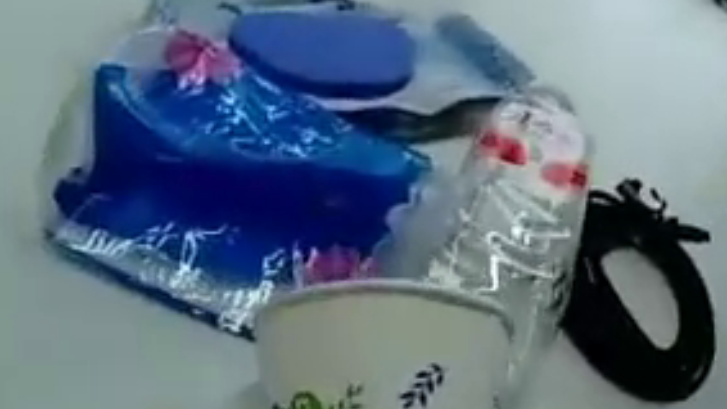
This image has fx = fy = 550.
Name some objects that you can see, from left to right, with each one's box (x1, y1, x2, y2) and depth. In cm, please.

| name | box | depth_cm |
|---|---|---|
| blue plastic package | [46, 28, 429, 334] | 18.1 |
| coiled black cable | [563, 180, 717, 401] | 22.9 |

